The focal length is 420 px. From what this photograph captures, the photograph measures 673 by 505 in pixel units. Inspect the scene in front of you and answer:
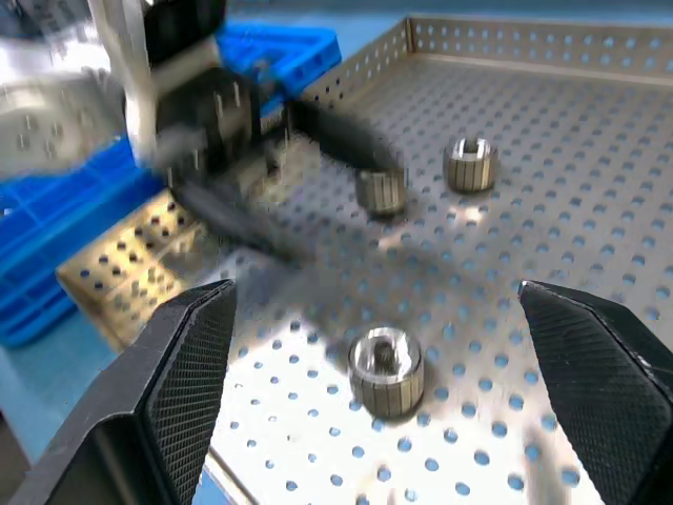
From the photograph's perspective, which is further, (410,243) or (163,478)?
(410,243)

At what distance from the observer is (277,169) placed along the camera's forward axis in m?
0.22

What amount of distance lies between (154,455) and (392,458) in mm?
136

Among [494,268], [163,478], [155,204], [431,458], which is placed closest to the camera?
[163,478]

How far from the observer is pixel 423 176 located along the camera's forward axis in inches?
11.65

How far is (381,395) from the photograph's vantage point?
0.585 ft

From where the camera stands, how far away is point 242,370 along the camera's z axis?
0.22 metres

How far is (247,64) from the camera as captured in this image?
0.48 m

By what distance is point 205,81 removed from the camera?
186 mm

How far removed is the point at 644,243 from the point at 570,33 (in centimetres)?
23.2

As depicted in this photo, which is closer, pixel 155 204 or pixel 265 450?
pixel 265 450

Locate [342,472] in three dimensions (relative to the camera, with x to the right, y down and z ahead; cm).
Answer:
(0.4, 9.0, 17.4)

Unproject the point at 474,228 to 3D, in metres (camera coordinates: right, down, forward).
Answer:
(0.086, -0.018, 0.250)

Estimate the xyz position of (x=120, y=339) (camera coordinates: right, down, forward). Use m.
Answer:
(-0.132, 0.051, 0.259)

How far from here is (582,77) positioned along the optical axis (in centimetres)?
33.5

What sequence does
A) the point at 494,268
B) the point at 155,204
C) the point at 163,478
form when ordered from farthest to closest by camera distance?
the point at 155,204 → the point at 494,268 → the point at 163,478

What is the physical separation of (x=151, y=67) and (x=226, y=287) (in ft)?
0.41

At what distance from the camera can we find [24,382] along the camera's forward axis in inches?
10.09

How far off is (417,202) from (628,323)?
0.21 metres

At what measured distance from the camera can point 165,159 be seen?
17.9 cm

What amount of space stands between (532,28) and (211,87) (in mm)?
325

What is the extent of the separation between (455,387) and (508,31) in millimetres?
354
